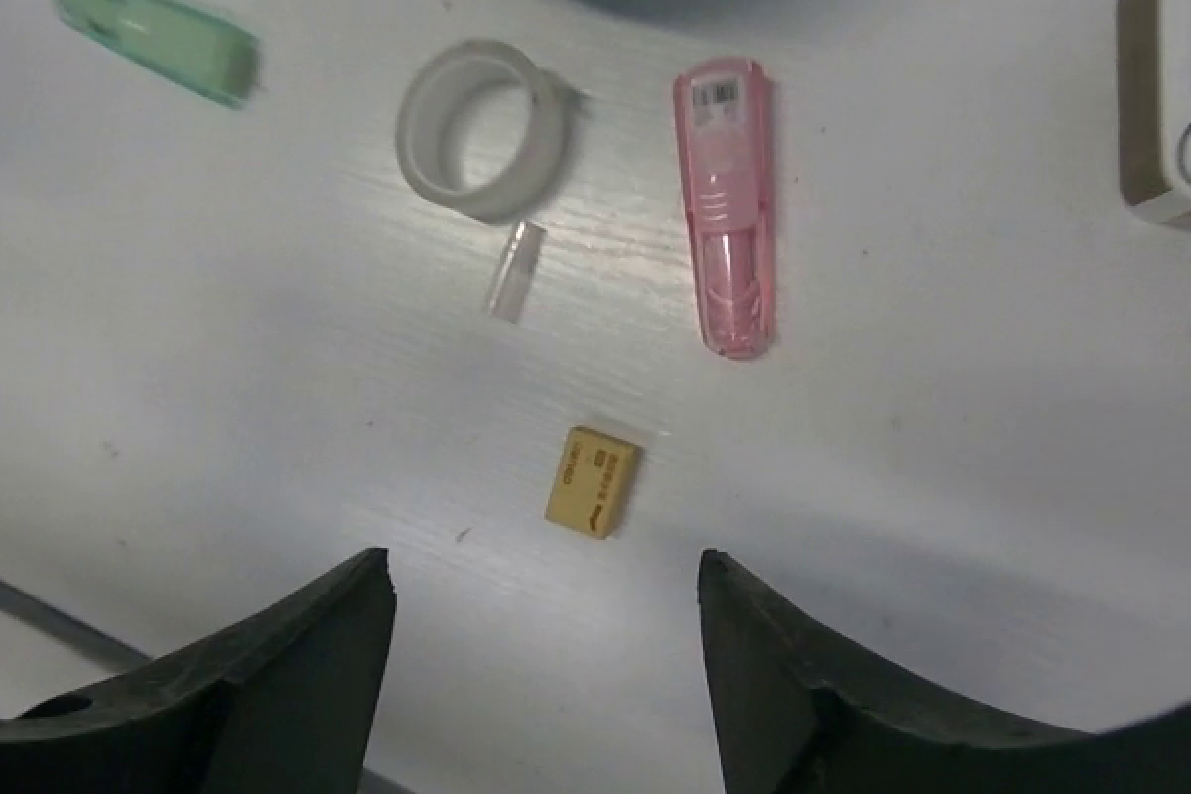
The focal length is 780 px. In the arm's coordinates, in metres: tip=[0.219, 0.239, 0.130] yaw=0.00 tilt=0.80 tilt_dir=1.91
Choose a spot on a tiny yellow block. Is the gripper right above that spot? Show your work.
Tiny yellow block: at (598, 461)
Spot straight below the gripper: (669, 486)
Error right in the image ≈ -0.021 m
Error up in the image ≈ 0.008 m
Image right, in the arm's axes = (cos(yaw), sin(yaw)) = (cos(0.00), sin(0.00)) = (1.000, 0.000)
Image up, in the arm's axes = (-sin(yaw), cos(yaw)) = (0.000, 1.000)
Move = error right × image right + error up × image up = -0.021 × (1.000, 0.000) + 0.008 × (0.000, 1.000) = (-0.021, 0.008) m
New position = tip + move = (0.219, 0.239) + (-0.021, 0.008) = (0.198, 0.247) m
Length of the move = √((-0.021)² + 0.008²) = 0.022 m
Lined up (within 0.02 m)? 0.022 ≥ 0.02, so no
